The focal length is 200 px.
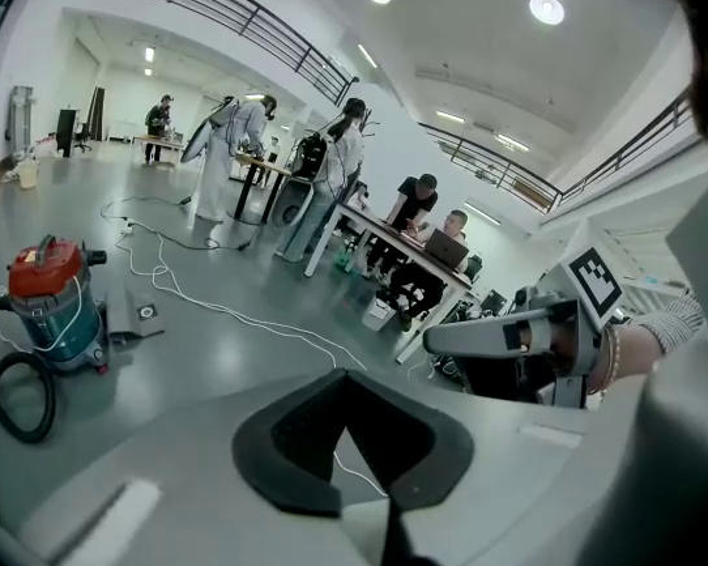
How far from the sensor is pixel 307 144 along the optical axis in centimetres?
137.4

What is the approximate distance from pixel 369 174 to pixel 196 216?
11.285 ft

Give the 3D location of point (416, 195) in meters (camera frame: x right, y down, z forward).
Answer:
(0.651, -0.902, 1.890)

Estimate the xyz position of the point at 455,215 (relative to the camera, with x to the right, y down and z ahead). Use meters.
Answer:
(1.002, -0.659, 1.766)

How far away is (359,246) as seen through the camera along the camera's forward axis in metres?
2.291

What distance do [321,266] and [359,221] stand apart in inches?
34.25

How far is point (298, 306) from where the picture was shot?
1.394 m

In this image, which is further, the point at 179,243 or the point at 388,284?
the point at 388,284

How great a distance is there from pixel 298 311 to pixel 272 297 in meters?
0.215

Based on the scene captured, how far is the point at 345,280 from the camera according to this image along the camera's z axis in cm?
218.2

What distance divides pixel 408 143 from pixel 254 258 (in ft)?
12.288

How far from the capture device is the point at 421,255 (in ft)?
4.180

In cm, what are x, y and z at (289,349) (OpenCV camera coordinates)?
(-35.8, 37.6, 103.7)

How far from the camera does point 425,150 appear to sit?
3317 mm

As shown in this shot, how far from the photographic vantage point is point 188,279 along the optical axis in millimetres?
1013

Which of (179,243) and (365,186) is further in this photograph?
(365,186)

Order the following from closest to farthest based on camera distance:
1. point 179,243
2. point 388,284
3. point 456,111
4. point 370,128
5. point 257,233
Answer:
point 179,243, point 257,233, point 388,284, point 370,128, point 456,111

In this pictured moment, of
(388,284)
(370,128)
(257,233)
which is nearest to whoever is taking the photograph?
(257,233)

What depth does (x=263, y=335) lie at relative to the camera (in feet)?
3.337

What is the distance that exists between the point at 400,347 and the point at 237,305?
1287 mm

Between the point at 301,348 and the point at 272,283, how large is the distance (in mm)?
632

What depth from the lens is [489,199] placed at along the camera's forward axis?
4.242 metres

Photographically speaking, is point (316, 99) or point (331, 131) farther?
point (316, 99)
